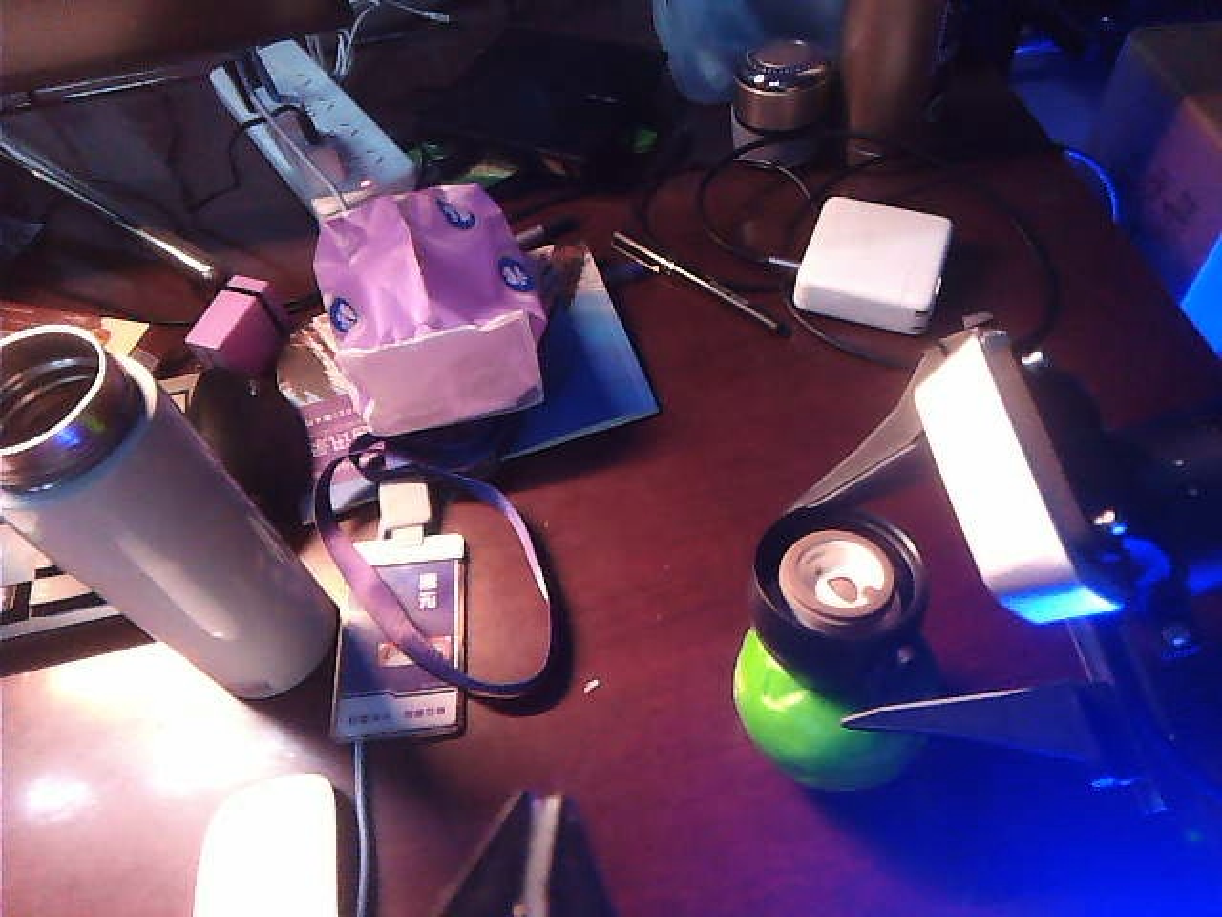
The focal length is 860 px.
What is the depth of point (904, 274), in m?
0.507
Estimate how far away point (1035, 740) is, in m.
0.261
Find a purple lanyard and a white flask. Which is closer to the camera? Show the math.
Purple lanyard: pixel (375, 597), depth ≈ 43.7 cm
White flask: pixel (111, 486), depth ≈ 28.8 cm
Compare the depths: 28.8 < 43.7
Answer: white flask
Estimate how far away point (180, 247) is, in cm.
58.3
